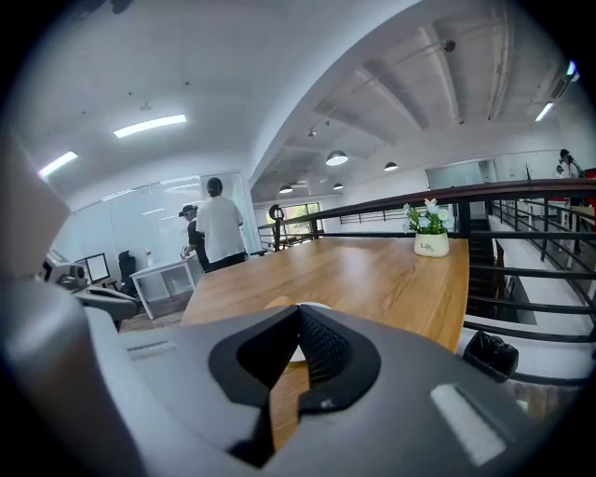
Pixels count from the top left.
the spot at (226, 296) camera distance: 44 cm
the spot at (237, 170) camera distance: 305 cm
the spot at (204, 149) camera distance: 262 cm
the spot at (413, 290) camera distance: 27 cm
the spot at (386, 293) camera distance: 29 cm
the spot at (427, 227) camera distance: 37 cm
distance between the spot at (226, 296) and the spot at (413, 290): 56 cm
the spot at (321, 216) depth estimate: 136 cm
